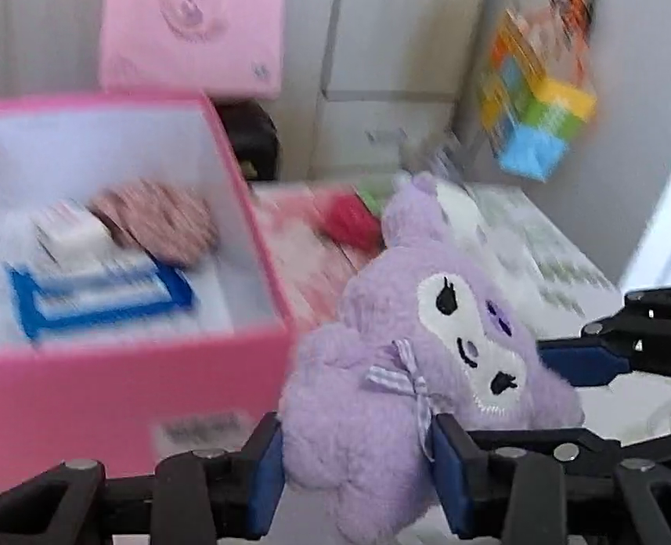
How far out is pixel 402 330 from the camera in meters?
0.16

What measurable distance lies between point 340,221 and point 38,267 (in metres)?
0.25

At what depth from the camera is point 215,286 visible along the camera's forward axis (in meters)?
0.42

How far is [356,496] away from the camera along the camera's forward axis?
0.13 metres

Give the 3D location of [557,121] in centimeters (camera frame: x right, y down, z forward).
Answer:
(36.6, -25.2, 89.8)

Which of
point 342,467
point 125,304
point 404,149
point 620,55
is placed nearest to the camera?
point 342,467

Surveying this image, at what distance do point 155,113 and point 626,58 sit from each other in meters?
0.75

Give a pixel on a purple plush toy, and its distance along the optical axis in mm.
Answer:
[409, 348], 153 mm

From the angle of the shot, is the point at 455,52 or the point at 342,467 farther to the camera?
the point at 455,52

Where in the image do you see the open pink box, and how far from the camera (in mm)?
[82, 387], 228 mm

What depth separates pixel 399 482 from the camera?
0.13m

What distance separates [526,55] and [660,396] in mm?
699

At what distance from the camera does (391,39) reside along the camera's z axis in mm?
1168

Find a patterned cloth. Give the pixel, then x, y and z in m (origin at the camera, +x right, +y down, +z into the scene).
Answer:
[160,219], at (-0.127, -0.039, 0.413)

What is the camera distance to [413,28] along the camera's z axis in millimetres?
1169

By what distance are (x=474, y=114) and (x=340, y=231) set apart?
90.2 centimetres

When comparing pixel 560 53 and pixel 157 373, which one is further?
pixel 560 53

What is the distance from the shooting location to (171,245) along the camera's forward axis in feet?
1.34

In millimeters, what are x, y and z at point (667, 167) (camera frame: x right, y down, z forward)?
(495, -161, 765)

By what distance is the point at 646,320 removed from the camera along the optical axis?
196 millimetres
